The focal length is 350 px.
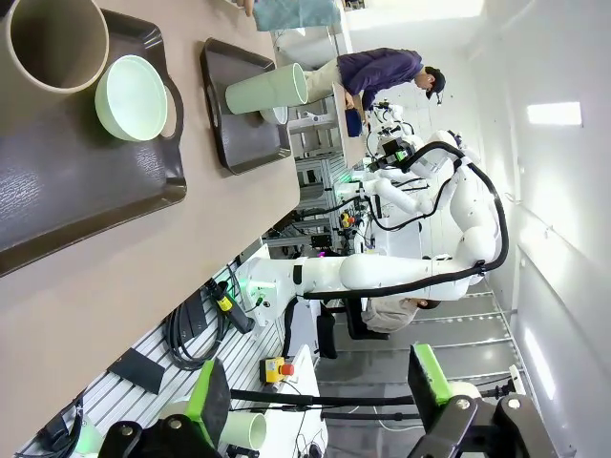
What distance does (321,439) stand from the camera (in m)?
1.34

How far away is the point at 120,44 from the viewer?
0.39 meters

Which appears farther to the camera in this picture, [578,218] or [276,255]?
[276,255]

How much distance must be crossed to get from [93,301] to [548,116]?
138.87 inches

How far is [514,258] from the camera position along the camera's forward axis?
403.9 cm

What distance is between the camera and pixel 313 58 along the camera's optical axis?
3.83 metres

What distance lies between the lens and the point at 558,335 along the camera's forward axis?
2589 mm

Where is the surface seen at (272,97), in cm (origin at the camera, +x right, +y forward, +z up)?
(-6.2, 64.4, 27.0)

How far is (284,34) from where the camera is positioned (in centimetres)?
357.5

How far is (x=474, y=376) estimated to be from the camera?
3.50 metres

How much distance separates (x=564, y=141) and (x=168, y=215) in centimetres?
315.0

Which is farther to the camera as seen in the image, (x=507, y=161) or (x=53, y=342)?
(x=507, y=161)

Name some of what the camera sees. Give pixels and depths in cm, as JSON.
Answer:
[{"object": "tan tumbler", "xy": [52, 44], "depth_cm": 19.3}]

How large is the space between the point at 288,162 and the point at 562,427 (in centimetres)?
335.7

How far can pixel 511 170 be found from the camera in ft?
12.54

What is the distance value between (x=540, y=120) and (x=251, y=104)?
326.4 centimetres

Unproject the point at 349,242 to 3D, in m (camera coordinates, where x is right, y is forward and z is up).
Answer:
(0.363, 2.742, -0.064)
